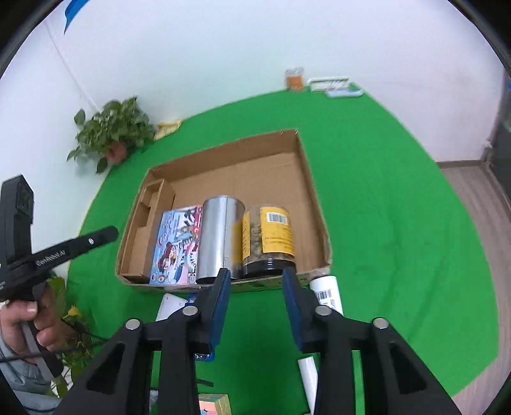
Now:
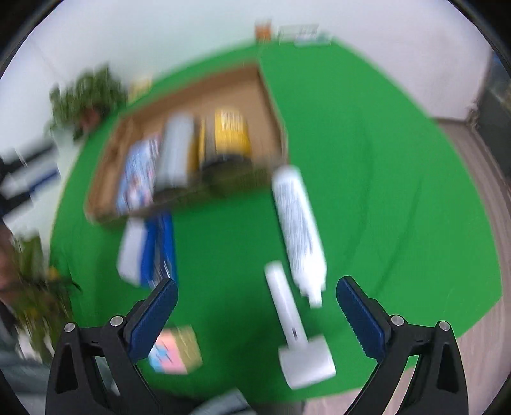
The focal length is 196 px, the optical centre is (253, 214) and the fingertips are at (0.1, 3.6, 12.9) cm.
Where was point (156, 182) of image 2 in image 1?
[199, 268]
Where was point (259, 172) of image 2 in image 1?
[301, 275]
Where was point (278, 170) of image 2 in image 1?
[318, 277]
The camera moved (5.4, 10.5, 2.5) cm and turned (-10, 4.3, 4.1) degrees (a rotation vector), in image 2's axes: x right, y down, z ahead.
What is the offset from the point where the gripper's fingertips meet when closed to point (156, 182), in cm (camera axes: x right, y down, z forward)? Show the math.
Match in image 1: (199, 268)
Lens distortion: too large to triangulate
Depth ≈ 31.2 cm
Right of the camera ≈ -17.2 cm
Down from the camera ≈ -5.8 cm
From the fingertips = (right, down, depth) - fingertips = (-17.2, -5.8, 31.2) - (0.1, 3.6, 12.9) = (-17.3, -9.4, 18.3) cm
Between the fingers? no
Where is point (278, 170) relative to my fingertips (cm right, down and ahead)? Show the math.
Match in image 1: (318, 277)
Lens distortion: too large to triangulate
Depth ≈ 29.4 cm
Right of the camera ≈ 3.7 cm
Down from the camera ≈ -6.8 cm
From the fingertips = (right, down, depth) - fingertips = (3.7, -6.8, 29.4) - (0.1, 3.6, 12.9) = (3.6, -10.4, 16.5) cm
Between the fingers? no
